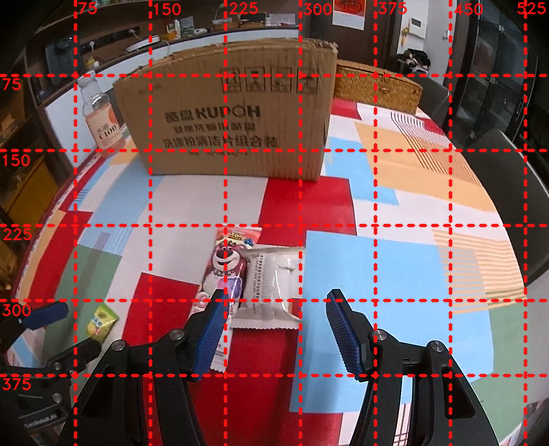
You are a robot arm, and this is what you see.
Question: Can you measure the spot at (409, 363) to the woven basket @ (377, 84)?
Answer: Around 55.1 cm

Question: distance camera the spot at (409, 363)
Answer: Around 6.0 cm

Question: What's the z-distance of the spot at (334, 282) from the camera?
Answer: Around 16.8 cm

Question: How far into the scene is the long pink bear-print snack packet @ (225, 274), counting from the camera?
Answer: Around 16.0 cm

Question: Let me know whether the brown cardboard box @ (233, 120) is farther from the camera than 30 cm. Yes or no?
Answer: No

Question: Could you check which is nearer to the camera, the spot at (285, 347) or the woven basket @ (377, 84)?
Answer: The spot at (285, 347)

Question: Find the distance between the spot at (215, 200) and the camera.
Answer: Around 22.2 cm

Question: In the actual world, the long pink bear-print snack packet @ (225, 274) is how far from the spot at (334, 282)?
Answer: Around 8.8 cm

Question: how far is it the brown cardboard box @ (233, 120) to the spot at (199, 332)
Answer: Around 18.0 cm

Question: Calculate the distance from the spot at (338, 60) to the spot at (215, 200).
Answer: Around 52.7 cm

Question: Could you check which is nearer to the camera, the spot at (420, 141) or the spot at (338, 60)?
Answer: The spot at (420, 141)

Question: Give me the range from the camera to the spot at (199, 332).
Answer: Around 7.9 cm

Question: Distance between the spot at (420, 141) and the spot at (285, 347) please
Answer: Around 43.2 cm

